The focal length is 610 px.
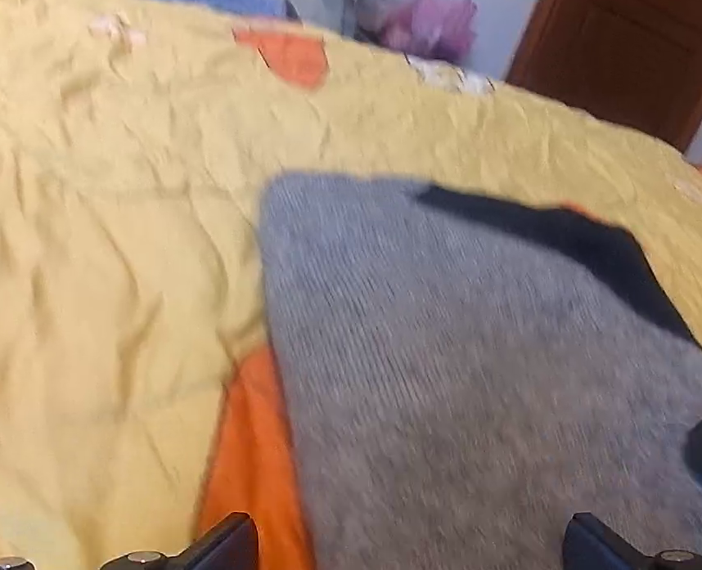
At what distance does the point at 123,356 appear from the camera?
198 millimetres

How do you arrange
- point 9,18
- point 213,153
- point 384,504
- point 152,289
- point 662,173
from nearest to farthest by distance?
point 384,504 < point 152,289 < point 213,153 < point 9,18 < point 662,173

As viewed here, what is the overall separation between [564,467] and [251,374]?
10.5 cm

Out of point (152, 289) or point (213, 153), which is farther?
point (213, 153)

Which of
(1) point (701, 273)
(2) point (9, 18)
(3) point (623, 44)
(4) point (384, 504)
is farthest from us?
(3) point (623, 44)

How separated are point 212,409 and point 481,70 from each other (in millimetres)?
2355

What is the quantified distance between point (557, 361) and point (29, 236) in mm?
212

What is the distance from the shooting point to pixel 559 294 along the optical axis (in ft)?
0.711

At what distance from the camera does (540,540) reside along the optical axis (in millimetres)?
132

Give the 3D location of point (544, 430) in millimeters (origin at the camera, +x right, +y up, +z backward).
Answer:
(53, -40, -160)

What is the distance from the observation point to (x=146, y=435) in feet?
0.569

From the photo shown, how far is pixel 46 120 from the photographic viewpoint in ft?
1.063

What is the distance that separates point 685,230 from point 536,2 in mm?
2029

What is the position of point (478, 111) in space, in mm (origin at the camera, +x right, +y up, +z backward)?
(113, 162, -541)

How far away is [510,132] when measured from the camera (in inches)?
20.94

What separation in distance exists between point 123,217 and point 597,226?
0.226 meters

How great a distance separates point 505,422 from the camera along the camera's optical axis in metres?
0.158

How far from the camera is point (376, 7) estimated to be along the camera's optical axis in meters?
1.862

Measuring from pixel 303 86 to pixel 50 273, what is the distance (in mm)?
311

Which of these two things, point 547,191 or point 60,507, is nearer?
point 60,507

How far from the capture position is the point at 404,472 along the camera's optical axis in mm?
137

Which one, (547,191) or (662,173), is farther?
(662,173)

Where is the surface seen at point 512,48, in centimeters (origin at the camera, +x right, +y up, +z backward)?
(61.1, 95.5, -225.2)
